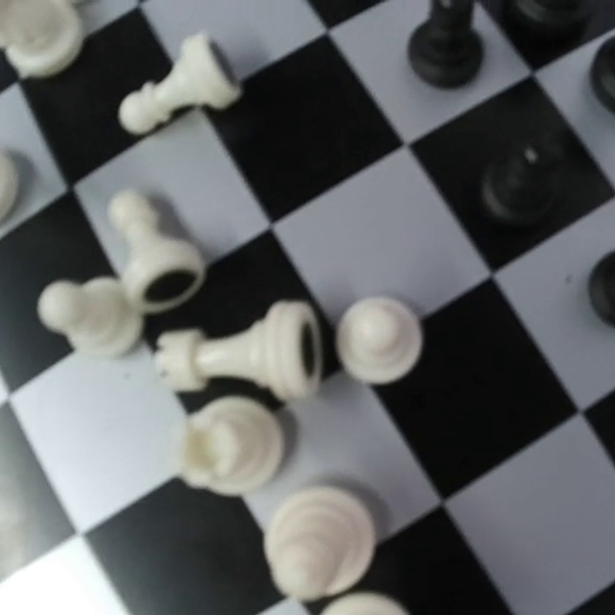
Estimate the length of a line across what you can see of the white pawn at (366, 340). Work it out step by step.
Physical size ≈ 1.6 cm
Endpoints: (336, 340), (422, 340)
Apparent size = 422 - 336 = 86 px
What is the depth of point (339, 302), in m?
0.132
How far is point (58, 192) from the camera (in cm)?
13.6
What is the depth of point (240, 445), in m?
0.103
